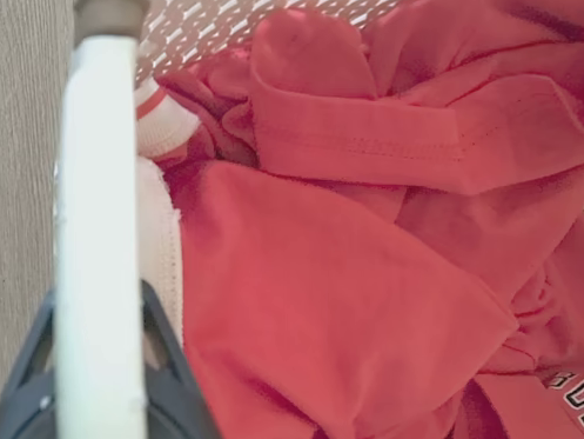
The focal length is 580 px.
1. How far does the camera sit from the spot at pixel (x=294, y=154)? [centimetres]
18.6 centimetres.
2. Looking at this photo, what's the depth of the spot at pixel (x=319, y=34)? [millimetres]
183 millimetres.
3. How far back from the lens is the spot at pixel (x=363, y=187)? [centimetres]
19.9 centimetres.
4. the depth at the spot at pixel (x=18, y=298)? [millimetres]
386 millimetres.
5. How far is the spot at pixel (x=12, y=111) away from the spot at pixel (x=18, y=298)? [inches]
5.5 inches.
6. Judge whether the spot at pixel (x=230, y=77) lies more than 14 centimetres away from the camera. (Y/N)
Y.
